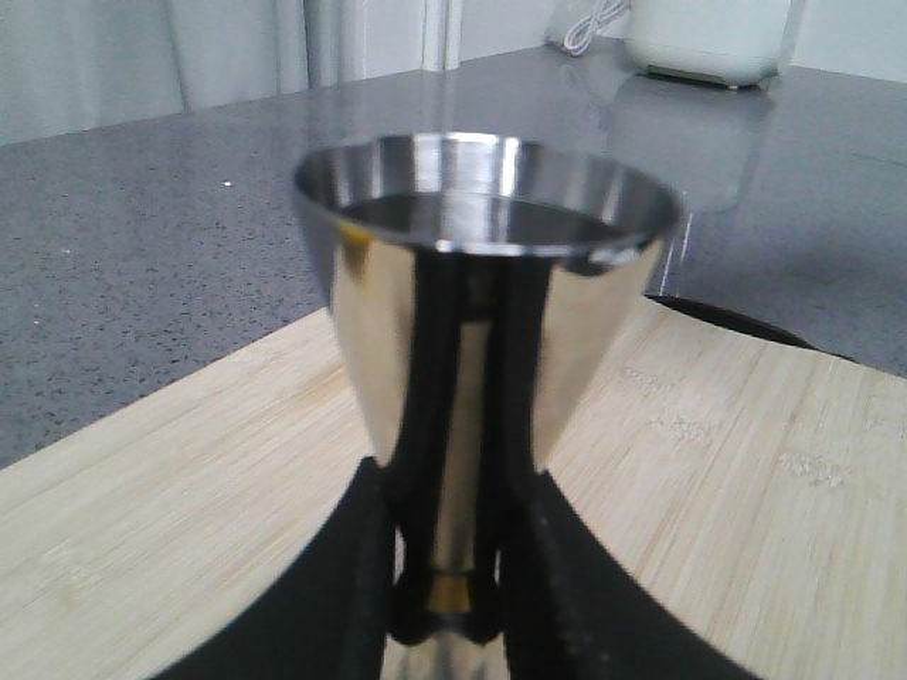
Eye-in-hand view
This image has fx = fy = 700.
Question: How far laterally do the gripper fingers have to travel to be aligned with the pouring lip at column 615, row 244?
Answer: Just about 1.5 centimeters to the right.

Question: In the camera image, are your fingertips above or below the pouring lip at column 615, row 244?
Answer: In the camera image, the fingertips are below the pouring lip at column 615, row 244.

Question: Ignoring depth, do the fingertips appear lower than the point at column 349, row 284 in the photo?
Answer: Yes.

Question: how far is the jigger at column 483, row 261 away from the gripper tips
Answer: It's 6.7 centimeters.

